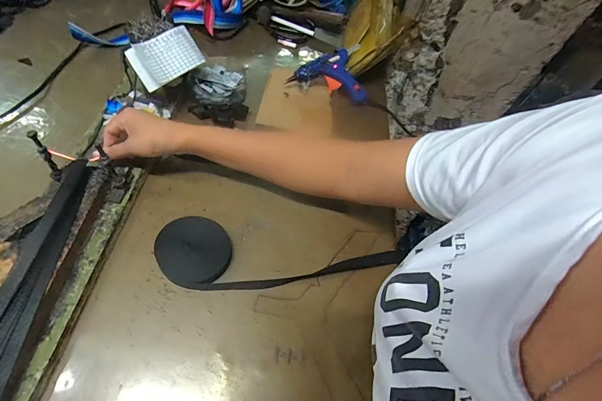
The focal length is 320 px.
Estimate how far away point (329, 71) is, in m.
0.545
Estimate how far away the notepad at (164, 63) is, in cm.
47.6
